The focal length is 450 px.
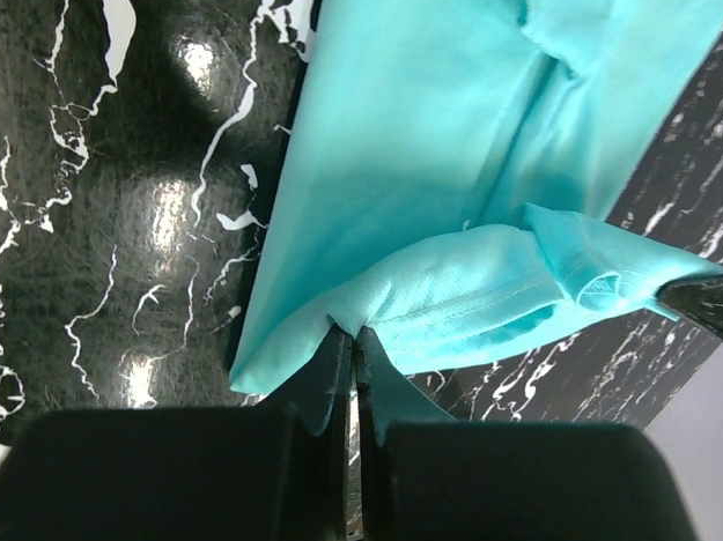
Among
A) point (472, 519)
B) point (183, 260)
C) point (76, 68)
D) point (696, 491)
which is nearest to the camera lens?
point (472, 519)

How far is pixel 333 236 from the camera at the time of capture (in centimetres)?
20.2

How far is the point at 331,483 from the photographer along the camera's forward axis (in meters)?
0.05

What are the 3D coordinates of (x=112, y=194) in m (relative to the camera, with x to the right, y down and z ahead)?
(-0.089, -0.027, 0.161)

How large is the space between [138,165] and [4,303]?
2.84 inches

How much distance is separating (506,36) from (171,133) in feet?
0.46

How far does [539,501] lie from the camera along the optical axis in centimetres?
3.0

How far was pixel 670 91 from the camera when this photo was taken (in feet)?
0.85

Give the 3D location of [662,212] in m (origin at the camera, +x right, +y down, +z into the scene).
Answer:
(0.231, -0.045, 0.343)

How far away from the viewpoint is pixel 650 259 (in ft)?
0.70

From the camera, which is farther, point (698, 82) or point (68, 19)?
point (698, 82)

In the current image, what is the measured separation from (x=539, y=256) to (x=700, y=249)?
321 mm

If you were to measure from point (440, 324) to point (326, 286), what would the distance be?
0.211 ft

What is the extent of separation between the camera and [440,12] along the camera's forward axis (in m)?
0.17

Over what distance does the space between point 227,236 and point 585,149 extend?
7.36 inches

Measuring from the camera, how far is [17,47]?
128mm

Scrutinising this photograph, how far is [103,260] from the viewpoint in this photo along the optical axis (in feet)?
0.56

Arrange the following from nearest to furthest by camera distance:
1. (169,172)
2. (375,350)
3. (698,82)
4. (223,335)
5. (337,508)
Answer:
(337,508)
(375,350)
(169,172)
(223,335)
(698,82)

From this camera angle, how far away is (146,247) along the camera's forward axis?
17.7 centimetres

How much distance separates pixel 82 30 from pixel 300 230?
9.9 cm

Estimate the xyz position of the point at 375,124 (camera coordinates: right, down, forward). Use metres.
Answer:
(0.006, -0.060, 0.185)

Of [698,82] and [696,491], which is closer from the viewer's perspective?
[698,82]

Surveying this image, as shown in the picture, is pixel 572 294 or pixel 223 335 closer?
pixel 572 294
